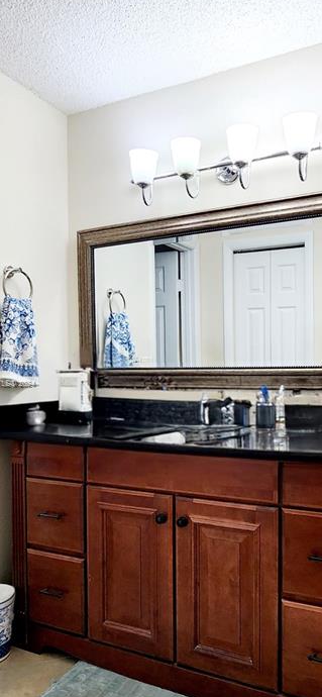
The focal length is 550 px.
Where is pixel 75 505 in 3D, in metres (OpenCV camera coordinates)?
(-0.32, 0.59, 2.03)

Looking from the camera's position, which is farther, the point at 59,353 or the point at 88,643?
the point at 59,353

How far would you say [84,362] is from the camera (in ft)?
9.11

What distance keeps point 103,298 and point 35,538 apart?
1.18 meters

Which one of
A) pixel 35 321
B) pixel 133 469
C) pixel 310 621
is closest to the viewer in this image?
pixel 310 621

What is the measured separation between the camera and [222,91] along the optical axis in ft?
8.04

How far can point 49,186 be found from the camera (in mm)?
2775

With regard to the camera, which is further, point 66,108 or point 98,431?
point 66,108

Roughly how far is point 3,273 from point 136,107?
3.32 feet

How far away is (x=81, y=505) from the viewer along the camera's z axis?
2.02m

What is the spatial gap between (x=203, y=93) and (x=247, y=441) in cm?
160

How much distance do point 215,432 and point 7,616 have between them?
3.54ft

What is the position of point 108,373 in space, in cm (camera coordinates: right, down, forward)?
(-25, 13, 270)

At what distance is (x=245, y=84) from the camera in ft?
7.85

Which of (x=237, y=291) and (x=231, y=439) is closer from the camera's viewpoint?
(x=231, y=439)

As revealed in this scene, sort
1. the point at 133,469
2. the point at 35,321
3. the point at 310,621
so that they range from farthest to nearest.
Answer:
the point at 35,321 → the point at 133,469 → the point at 310,621

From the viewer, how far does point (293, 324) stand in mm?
2211

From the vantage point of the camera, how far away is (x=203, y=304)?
2.44 m

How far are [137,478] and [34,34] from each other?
5.77ft

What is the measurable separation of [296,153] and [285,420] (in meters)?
1.04

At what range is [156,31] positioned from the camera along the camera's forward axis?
86.6 inches

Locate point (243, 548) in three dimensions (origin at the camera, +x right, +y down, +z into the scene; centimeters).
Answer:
(26, 63, 166)

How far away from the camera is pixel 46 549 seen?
2108 millimetres
